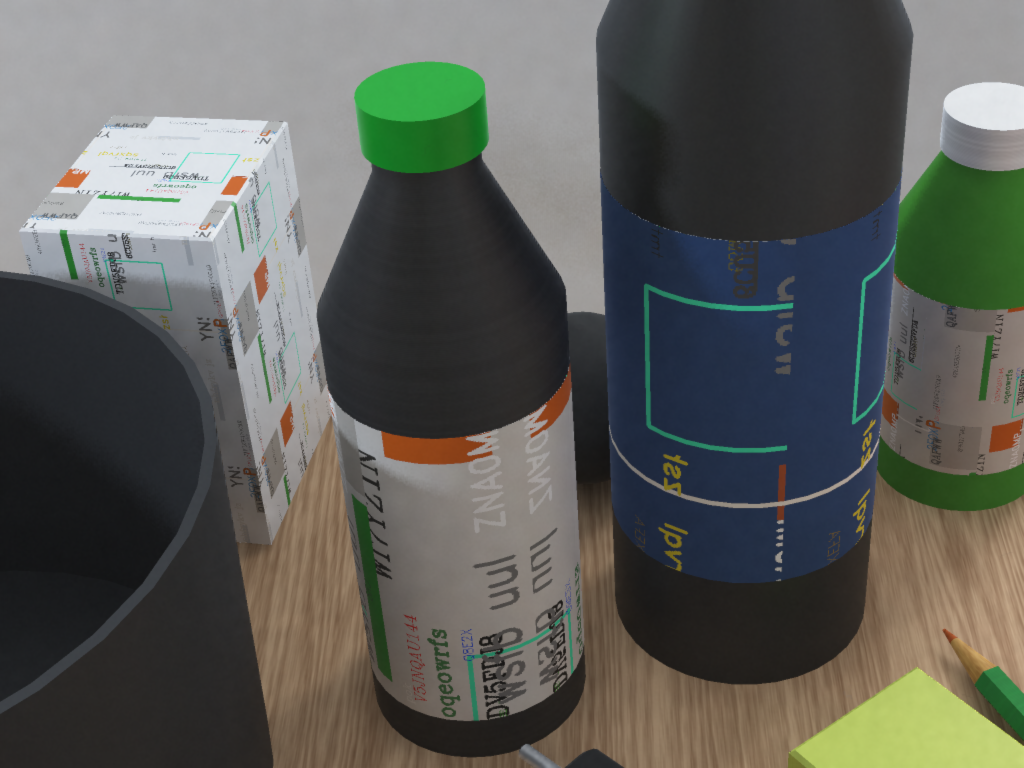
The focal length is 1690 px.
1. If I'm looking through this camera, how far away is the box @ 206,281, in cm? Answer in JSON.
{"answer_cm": 49}
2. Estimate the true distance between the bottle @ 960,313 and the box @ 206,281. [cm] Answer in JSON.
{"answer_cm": 22}
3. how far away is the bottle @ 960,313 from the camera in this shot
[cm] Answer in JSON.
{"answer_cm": 50}
